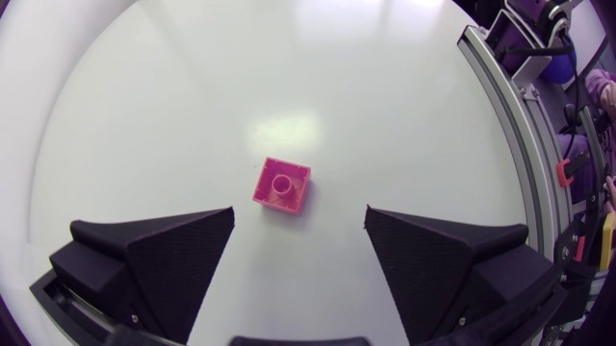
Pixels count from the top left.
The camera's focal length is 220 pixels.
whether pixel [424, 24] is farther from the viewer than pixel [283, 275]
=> yes
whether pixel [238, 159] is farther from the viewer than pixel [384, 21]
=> no
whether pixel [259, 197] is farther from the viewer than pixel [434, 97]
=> no
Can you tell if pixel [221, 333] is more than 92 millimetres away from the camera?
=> yes
